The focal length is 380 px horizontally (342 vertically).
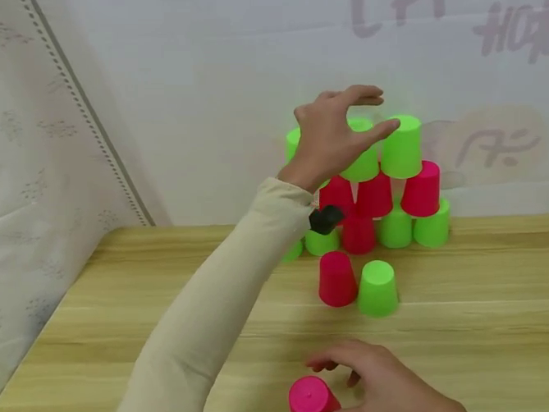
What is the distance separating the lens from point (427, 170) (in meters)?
0.536

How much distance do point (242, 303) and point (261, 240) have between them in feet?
0.201

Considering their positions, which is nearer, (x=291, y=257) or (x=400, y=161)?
(x=400, y=161)

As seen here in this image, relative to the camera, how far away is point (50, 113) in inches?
23.75

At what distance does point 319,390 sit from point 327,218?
201mm

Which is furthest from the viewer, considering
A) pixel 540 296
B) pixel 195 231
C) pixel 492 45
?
pixel 195 231

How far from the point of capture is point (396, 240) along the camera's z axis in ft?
2.063

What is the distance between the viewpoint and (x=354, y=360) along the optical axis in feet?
1.286

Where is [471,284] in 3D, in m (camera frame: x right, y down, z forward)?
(0.307, 0.138, 0.572)

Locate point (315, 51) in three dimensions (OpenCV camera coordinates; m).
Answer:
(0.051, -0.214, 0.464)

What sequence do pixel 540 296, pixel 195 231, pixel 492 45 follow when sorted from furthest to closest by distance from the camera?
pixel 195 231 > pixel 540 296 > pixel 492 45

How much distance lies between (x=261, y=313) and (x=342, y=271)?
13.6 cm

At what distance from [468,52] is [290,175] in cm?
30.9

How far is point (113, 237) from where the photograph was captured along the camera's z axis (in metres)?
0.762

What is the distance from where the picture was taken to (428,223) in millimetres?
596

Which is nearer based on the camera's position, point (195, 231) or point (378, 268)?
point (378, 268)

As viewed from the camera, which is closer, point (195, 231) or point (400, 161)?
point (400, 161)

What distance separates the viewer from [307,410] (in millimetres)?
411

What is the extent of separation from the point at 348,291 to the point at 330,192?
164 mm

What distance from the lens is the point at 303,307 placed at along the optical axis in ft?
1.902

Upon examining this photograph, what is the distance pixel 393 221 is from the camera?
609mm

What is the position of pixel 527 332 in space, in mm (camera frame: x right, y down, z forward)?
(351, 197, 501)

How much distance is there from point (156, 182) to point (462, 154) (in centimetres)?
50.5
